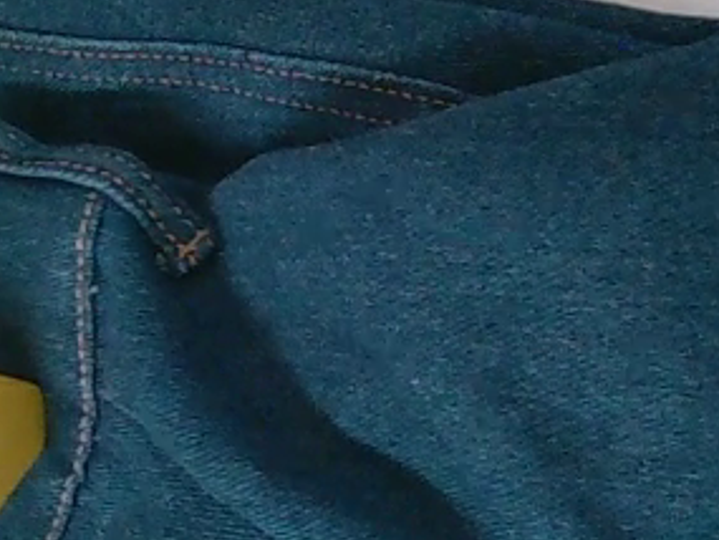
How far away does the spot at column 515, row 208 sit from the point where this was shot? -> 0.161 metres
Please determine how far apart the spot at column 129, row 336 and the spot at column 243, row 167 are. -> 0.039 metres
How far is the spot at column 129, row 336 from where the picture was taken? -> 0.191 metres
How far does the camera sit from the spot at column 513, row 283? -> 0.162 metres
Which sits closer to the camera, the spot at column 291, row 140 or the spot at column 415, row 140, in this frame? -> the spot at column 415, row 140
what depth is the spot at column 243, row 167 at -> 0.194 metres
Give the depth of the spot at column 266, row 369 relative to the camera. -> 0.184 metres
